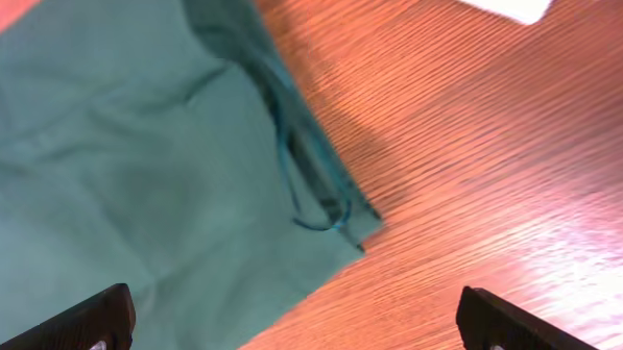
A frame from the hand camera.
Work out how far point (378,230) is from the camera's viewpoint. -> roughly 20.1 cm
How far off is point (609,331) from whoever took this picture? -> roughly 19.5 cm
If I'm looking through this camera, how far away is point (88,290)? -> roughly 22.7 cm
Does the camera see point (482,329) from a shorter distance than point (171,281)? -> yes
How much distance separates the camera from point (353,342)? -> roughly 21.2 cm
Depth of point (468,265) from the viewer? -> roughly 19.8 cm
What is the distance between point (353,342) and point (468,265), measured point to point? -> roughly 8.5 cm
